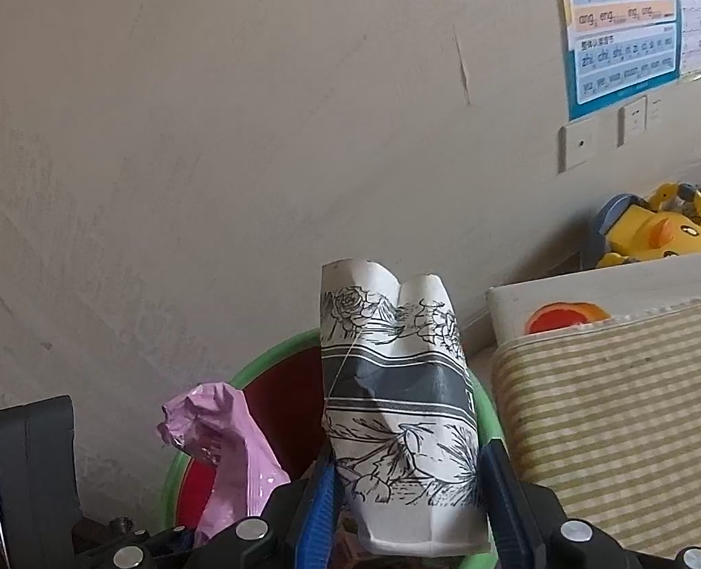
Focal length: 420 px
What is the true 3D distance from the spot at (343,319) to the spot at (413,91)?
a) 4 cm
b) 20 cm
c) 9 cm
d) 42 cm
d
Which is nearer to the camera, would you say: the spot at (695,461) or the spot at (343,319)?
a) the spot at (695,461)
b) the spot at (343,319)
b
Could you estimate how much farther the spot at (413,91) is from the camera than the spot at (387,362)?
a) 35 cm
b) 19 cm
a
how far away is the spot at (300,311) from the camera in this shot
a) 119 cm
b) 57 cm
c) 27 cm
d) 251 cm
b
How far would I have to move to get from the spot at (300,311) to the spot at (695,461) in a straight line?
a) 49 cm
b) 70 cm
a
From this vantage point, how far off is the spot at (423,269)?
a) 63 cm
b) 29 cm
a
